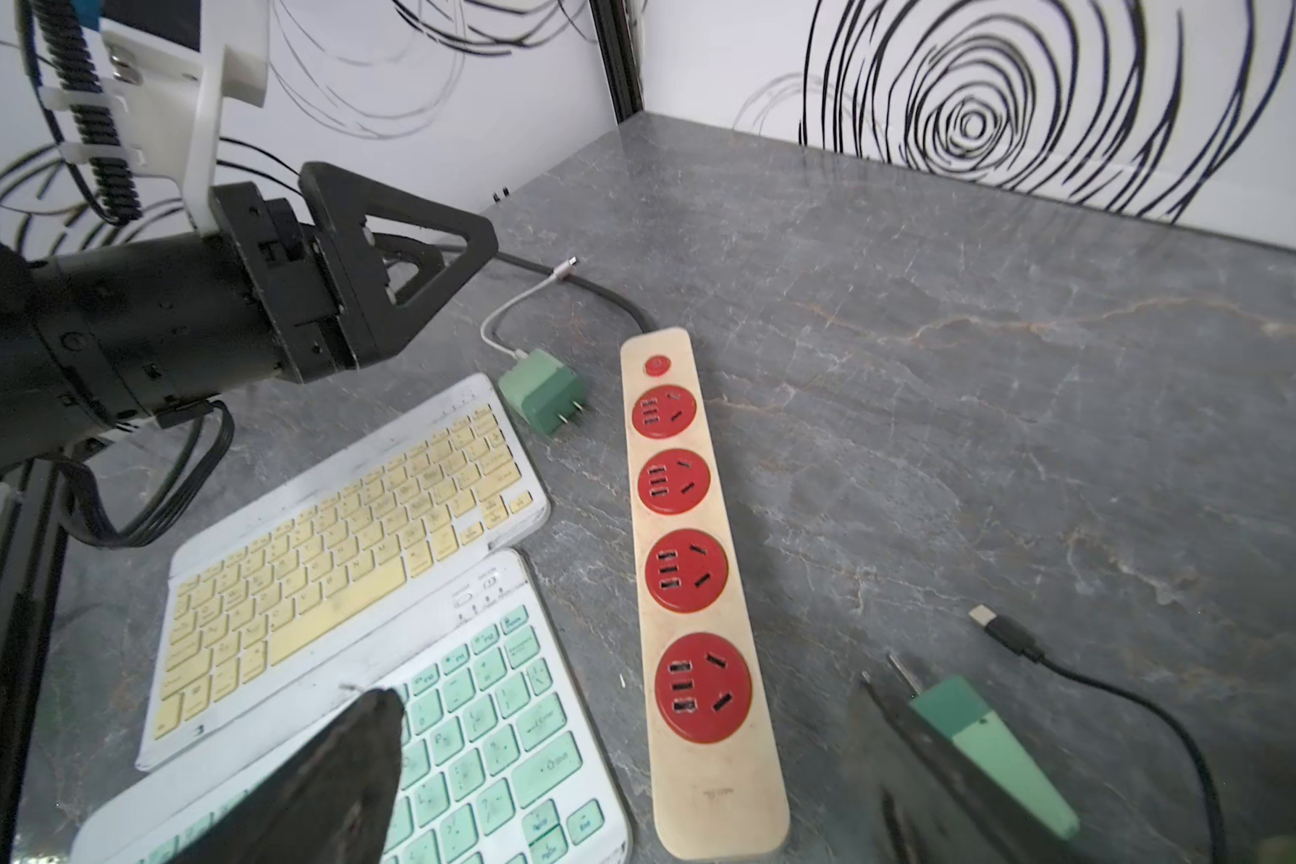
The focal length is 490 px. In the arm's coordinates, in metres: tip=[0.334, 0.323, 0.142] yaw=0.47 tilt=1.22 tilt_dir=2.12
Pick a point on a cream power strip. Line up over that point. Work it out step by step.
Cream power strip: pixel (685, 573)
Spot straight below the gripper: (686, 799)
Error right in the image ≈ 0.006 m
Error up in the image ≈ 0.076 m
Image right, in the arm's axes = (cos(yaw), sin(yaw)) = (cos(0.47), sin(0.47)) = (0.892, 0.453)
Image up, in the arm's axes = (-sin(yaw), cos(yaw)) = (-0.453, 0.892)
Move = error right * image right + error up * image up = 0.006 * (0.892, 0.453) + 0.076 * (-0.453, 0.892) = (-0.029, 0.071) m
New position = tip + move = (0.334, 0.323) + (-0.029, 0.071) = (0.305, 0.394) m
Length of the move = sqrt((-0.029)^2 + 0.071^2) = 0.077 m
Lined up to begin with (within 0.02 m)? 0.077 >= 0.02, so no
